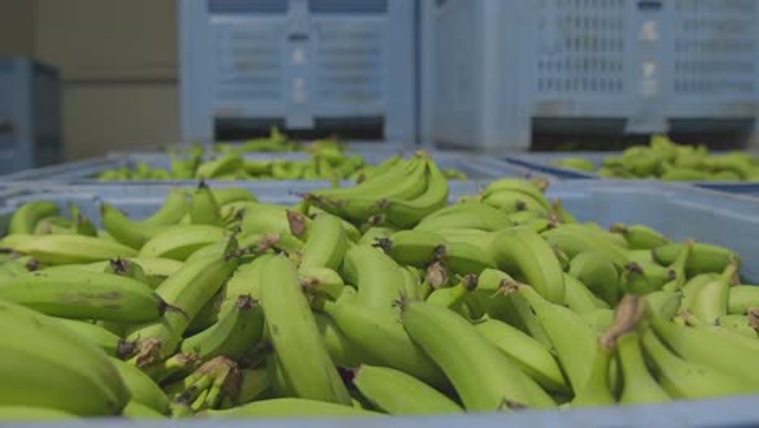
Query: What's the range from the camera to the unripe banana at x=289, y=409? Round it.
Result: Around 44 inches.
